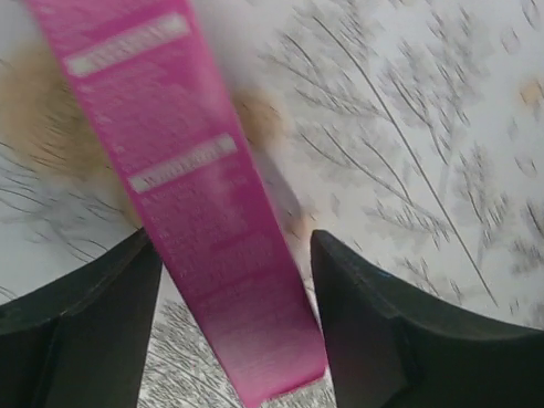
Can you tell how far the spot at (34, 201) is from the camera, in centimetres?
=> 13.6 cm
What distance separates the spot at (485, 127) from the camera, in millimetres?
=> 167 mm
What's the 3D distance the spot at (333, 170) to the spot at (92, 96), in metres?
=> 0.091 m
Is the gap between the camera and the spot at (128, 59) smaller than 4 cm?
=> no
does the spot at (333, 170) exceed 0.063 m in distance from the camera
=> yes
